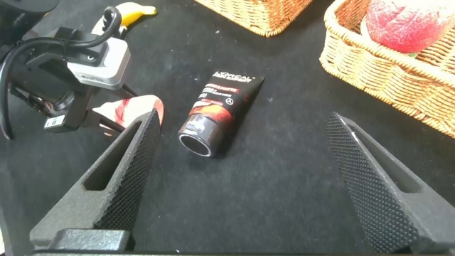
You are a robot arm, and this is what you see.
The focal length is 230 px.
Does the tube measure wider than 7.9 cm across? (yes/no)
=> No
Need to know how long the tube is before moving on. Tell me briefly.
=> The object referred to as the tube is roughly 11.8 cm long.
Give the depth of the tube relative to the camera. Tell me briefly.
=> The camera sees the tube at a depth of 28.8 cm.
